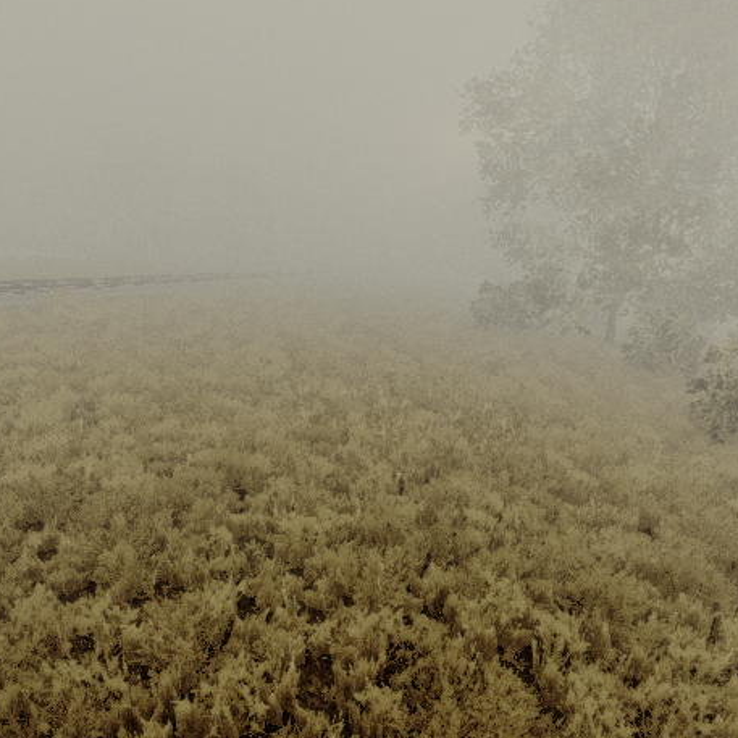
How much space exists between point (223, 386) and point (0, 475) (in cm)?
585

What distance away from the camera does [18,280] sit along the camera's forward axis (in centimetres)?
2335

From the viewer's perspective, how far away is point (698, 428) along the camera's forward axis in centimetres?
1251

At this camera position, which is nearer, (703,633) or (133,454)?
(703,633)

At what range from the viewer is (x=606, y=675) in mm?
4342

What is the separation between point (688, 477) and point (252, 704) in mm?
7569

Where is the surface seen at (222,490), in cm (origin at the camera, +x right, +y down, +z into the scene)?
(-207, 174, 725)

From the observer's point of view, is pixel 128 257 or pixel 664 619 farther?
pixel 128 257

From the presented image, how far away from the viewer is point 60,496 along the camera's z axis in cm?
656

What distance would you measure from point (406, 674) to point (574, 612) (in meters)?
2.08

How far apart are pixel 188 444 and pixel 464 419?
563cm

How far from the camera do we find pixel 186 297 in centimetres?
2584

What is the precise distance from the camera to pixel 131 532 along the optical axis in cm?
550

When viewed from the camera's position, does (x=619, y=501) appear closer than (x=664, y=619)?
No

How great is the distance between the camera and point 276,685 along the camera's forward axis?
3.81 metres

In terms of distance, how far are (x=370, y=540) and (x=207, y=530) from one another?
6.66ft

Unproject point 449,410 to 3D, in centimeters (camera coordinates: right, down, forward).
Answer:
(171, 93, 1077)

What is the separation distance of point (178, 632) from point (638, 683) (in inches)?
166

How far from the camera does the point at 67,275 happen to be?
105 feet

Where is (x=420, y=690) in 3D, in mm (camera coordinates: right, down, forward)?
(429, 2681, 4004)

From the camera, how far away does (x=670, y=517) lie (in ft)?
23.3

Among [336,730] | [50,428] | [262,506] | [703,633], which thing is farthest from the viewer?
[50,428]

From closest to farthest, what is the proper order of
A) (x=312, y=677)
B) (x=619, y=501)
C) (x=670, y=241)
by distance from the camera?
(x=312, y=677), (x=619, y=501), (x=670, y=241)
